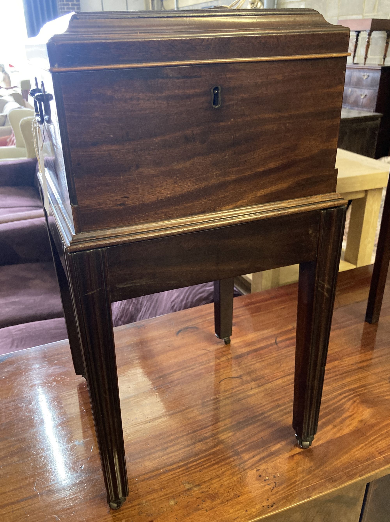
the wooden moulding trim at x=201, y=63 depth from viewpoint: 86cm
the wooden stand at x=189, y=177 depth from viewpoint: 91cm
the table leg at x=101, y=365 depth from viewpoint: 95cm
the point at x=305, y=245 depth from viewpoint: 101cm
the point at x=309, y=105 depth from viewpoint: 94cm
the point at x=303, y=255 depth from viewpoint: 101cm
